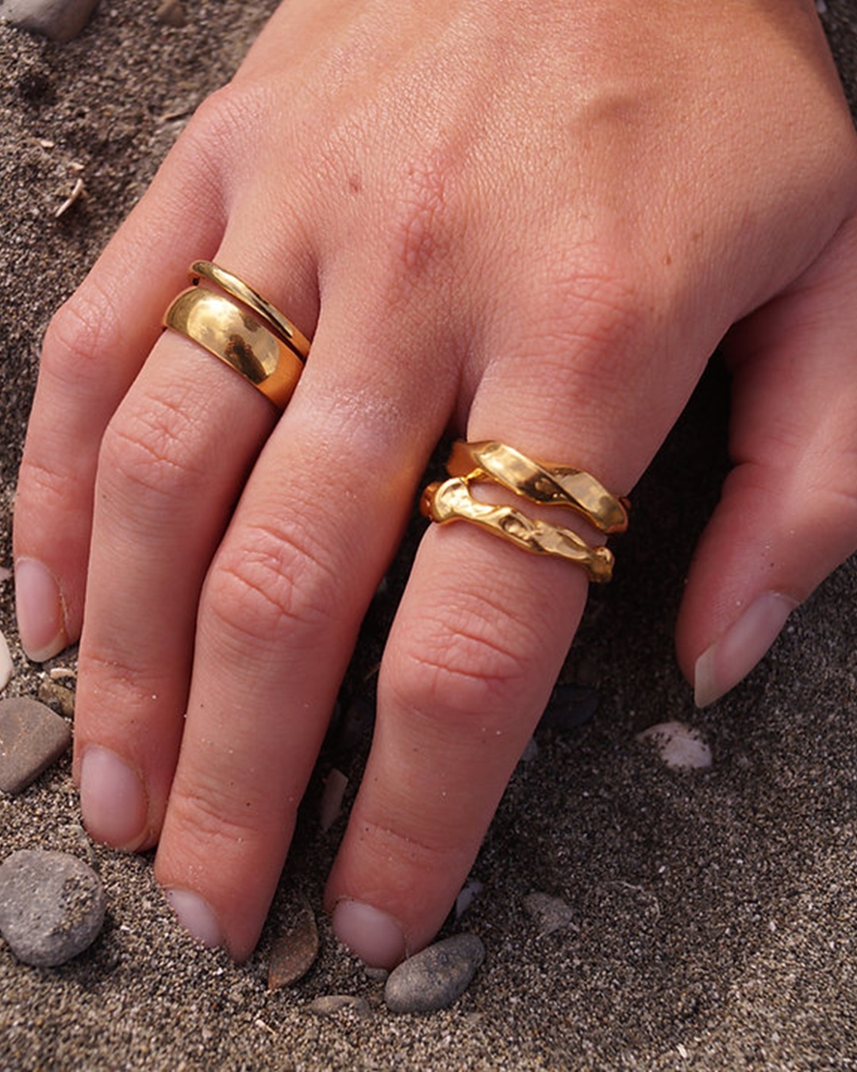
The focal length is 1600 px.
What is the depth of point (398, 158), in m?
0.177
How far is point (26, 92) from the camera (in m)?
0.211
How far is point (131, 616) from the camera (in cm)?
17.3
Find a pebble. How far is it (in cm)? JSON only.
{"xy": [434, 974], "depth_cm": 16.9}
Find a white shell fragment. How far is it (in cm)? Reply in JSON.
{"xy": [678, 745], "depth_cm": 19.0}
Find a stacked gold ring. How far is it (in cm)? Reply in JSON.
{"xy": [533, 491], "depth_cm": 16.3}
